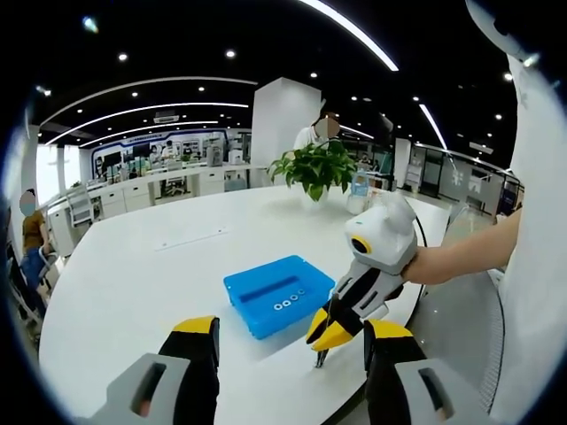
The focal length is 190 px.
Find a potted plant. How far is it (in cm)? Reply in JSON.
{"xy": [317, 167], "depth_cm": 70.6}
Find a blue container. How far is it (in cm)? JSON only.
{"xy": [275, 294], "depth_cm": 35.3}
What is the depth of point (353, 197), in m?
0.828
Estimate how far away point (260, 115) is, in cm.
308.8
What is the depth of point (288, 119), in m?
2.819
